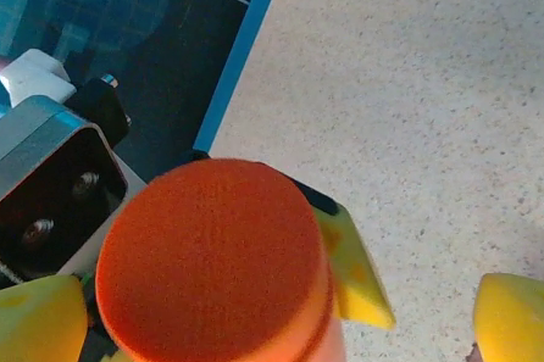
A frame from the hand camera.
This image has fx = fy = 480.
How should the jaws travel relative to themselves to get to the orange bottle at 216,288?
=> left: 0.4 inches / up: 0.3 inches / back: 0.2 inches
